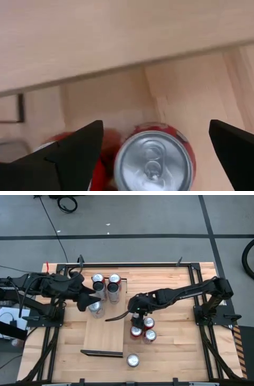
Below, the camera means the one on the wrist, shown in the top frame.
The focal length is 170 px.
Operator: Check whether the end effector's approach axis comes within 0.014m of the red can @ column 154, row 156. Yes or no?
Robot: no
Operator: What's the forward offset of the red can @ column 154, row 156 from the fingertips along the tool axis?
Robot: 0.007m
